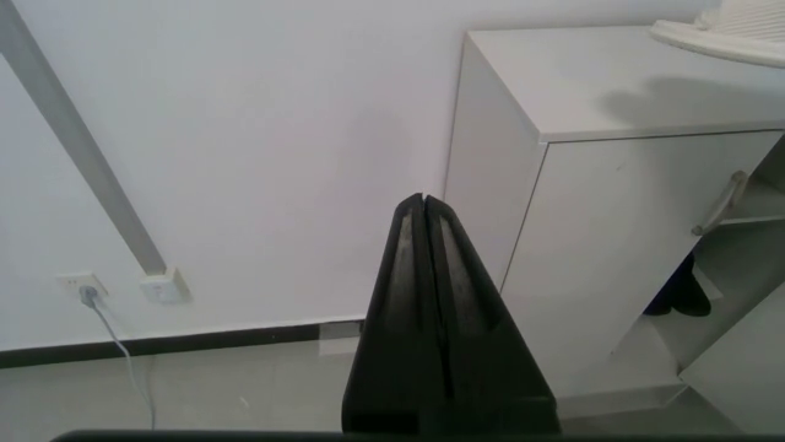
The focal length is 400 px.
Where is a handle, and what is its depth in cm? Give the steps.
Position in the image: (740, 178)
Edge pixels: (701, 234), (746, 173)
Apparent span = sqrt((746 - 701)^2 + (234 - 173)^2) = 76 px
Real span: about 9.4 cm
Depth = focal length * real span / apparent span = 400 * 9.4 / 76 = 49.5 cm
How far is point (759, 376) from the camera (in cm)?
79.6
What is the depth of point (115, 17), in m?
0.536
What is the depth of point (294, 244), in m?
0.886
